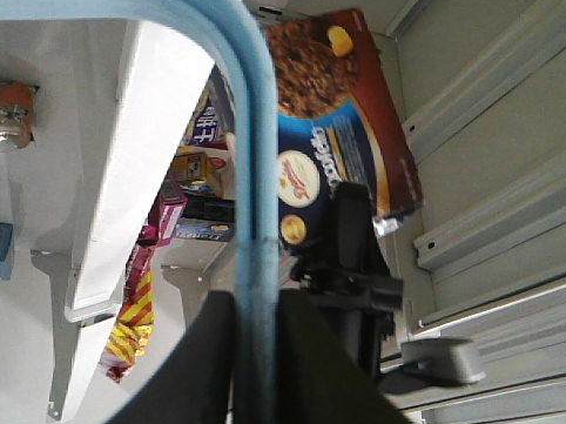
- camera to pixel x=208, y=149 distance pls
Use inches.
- 31 in
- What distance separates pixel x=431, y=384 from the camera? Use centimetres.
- 40 cm
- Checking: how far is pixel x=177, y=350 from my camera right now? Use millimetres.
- 91 mm
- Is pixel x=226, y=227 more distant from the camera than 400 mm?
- yes
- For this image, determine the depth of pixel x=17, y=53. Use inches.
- 27 in
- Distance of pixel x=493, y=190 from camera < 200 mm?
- no
